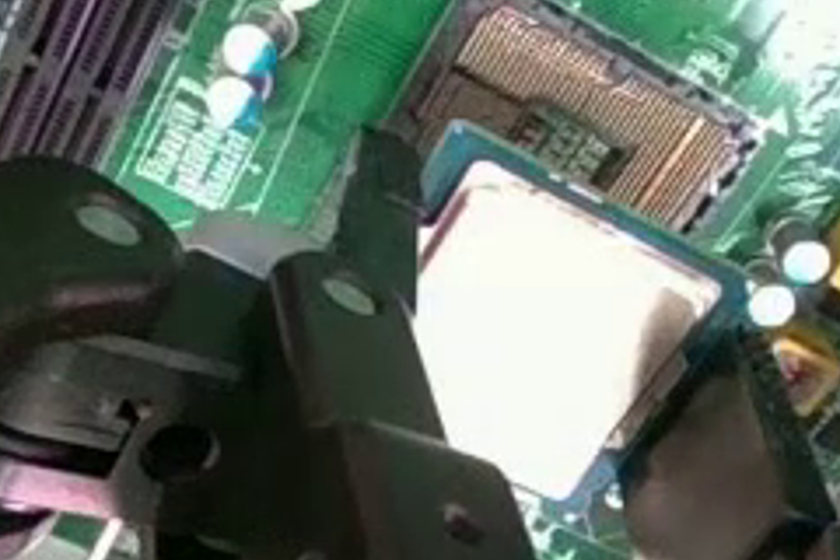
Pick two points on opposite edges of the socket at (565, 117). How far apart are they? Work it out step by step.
True span ~ 4.2 cm
Edges: (427, 38), (713, 202)
Span in the image = sqrt((713 - 427)**2 + (202 - 38)**2) = 330 px
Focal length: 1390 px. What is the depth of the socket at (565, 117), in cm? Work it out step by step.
Distance = focal length * true span / span in the image = 1390 * 4.2 / 330 = 17.7 cm
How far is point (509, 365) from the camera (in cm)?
15.0
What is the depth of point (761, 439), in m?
0.135
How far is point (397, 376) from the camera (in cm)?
10.5
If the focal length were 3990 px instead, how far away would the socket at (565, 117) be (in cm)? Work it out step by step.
Distance = focal length * true span / span in the image = 3990 * 4.2 / 330 = 50.8 cm
